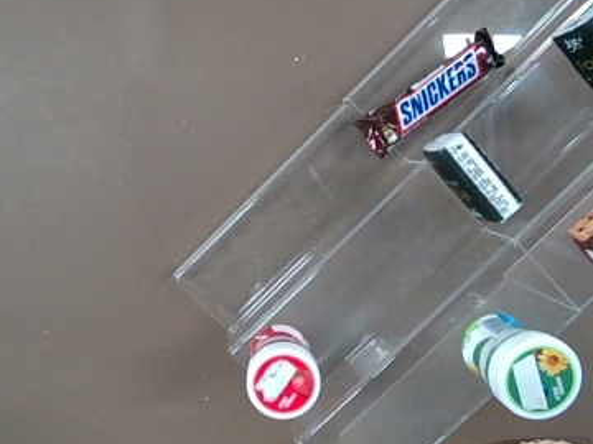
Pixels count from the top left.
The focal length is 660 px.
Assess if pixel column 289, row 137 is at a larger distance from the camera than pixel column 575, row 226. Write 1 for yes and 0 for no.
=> 1
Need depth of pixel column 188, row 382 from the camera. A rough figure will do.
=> Roughly 61 cm
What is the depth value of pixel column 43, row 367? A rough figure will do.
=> Roughly 61 cm
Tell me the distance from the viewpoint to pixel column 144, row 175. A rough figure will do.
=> Roughly 60 cm
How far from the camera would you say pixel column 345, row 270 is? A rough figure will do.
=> Roughly 61 cm
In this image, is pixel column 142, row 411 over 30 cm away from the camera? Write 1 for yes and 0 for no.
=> 1
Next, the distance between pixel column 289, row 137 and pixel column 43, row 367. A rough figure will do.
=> Roughly 32 cm
